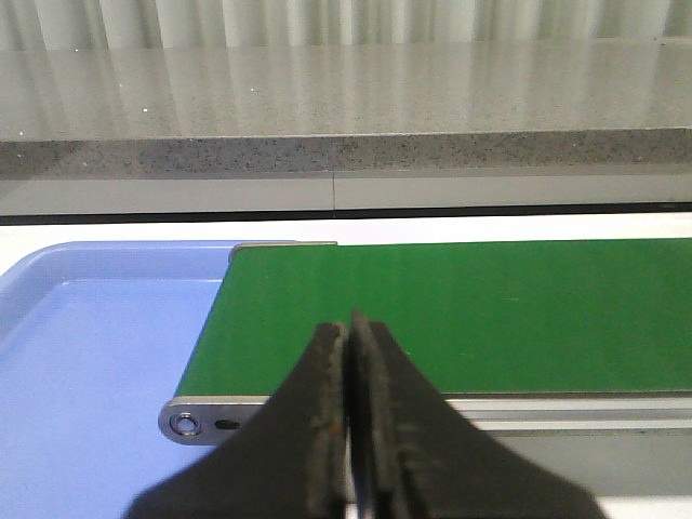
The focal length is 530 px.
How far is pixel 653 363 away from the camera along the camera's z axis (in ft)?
0.88

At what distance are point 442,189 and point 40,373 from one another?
39.1 cm

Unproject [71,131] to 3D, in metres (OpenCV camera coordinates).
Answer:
(-0.288, -0.109, 0.559)

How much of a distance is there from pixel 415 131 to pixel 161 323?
0.971 feet

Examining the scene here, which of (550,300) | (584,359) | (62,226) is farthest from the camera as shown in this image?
(62,226)

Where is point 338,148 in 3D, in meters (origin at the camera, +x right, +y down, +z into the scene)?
(-0.008, -0.087, 0.530)

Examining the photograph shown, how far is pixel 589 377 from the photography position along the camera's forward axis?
0.26 meters

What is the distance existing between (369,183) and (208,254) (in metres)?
0.19

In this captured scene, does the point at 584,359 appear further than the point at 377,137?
No

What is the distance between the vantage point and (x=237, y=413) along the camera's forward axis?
25.4 cm

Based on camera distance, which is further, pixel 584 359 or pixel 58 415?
pixel 58 415

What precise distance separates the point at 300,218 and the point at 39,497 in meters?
0.35

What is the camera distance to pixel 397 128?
1.768 feet

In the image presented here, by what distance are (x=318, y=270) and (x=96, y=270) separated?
9.01 inches

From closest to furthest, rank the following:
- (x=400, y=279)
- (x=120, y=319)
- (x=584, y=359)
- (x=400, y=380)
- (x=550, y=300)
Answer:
1. (x=400, y=380)
2. (x=584, y=359)
3. (x=550, y=300)
4. (x=400, y=279)
5. (x=120, y=319)

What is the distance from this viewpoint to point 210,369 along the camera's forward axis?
27.6cm

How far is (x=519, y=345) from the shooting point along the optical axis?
282 mm

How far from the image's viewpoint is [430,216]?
573 millimetres

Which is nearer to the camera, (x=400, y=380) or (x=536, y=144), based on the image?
(x=400, y=380)

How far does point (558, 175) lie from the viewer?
54.4cm

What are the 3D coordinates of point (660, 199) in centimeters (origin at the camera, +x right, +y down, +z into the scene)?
(32.6, -3.8, 55.7)

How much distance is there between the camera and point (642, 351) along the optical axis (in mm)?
275

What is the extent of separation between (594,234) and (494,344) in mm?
293
